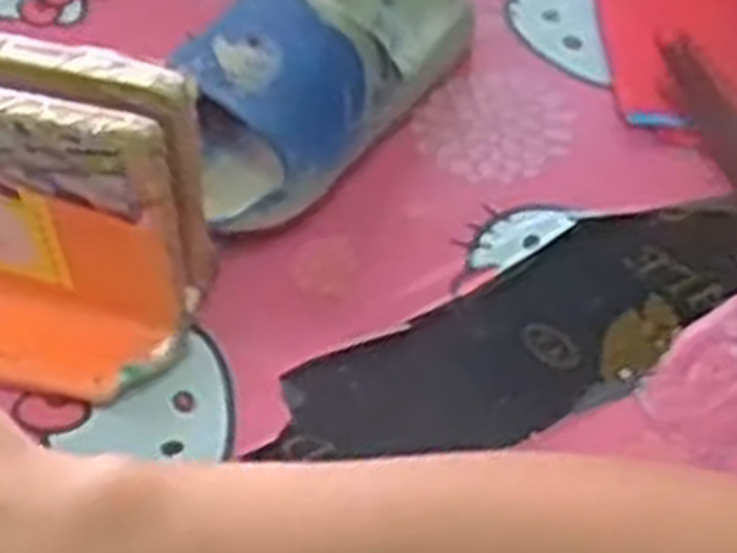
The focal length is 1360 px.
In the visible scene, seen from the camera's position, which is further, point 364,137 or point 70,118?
point 364,137

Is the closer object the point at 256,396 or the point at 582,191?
the point at 256,396

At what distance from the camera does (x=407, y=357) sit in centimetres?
49.7

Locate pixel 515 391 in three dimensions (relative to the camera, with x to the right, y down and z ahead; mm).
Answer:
(52, 41, 493)

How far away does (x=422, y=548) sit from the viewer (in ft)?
1.058

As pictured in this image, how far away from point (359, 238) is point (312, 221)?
0.020 metres

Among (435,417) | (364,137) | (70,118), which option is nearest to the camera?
(70,118)

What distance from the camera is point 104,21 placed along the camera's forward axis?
2.006 feet

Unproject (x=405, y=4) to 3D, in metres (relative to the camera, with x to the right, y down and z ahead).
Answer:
(0.016, -0.121, 0.601)

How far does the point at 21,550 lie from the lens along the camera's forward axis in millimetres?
315

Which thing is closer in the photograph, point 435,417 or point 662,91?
point 435,417

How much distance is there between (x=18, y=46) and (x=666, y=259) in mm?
253

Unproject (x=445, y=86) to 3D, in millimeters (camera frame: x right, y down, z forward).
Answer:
(33, -81, 578)

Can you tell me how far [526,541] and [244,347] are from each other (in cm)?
20.1

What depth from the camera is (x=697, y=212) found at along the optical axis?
1.749ft

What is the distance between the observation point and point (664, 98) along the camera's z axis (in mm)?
570

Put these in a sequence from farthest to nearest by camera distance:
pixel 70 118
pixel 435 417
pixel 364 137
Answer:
pixel 364 137 → pixel 435 417 → pixel 70 118

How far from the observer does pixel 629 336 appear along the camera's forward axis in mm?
508

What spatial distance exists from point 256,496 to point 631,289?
0.759 feet

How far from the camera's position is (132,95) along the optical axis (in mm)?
426

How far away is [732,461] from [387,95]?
0.617ft

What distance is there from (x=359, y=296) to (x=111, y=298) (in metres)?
0.094

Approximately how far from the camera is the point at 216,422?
0.480 metres
